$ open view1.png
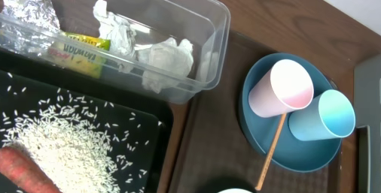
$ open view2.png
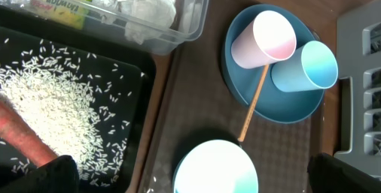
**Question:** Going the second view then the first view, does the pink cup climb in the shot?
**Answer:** no

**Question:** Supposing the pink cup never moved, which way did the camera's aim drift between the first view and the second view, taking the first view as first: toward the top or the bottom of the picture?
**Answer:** the bottom

